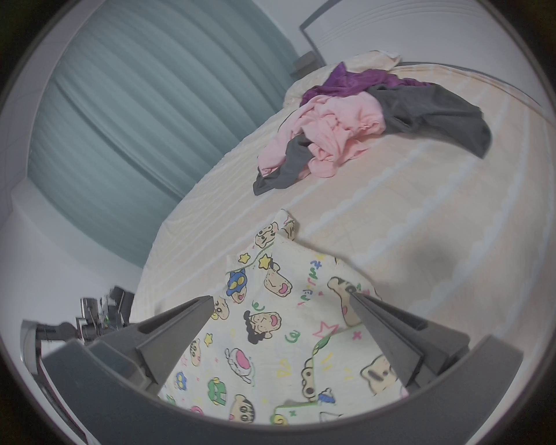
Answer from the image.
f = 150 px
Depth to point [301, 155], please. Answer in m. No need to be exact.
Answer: 0.27
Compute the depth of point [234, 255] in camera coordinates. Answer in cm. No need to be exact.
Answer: 26
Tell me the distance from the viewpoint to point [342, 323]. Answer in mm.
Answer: 115
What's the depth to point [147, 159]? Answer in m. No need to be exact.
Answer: 1.07
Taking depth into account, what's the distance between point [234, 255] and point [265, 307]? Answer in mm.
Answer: 119
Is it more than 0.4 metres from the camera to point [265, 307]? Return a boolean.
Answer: False
